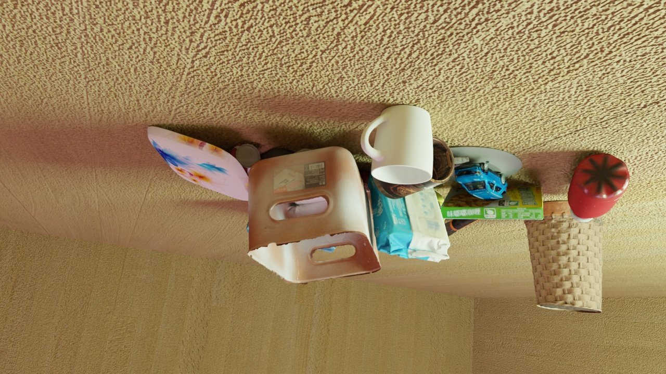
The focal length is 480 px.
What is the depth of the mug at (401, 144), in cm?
63.9
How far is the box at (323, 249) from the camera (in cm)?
126.2
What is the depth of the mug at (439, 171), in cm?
76.0
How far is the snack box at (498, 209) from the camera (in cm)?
87.0
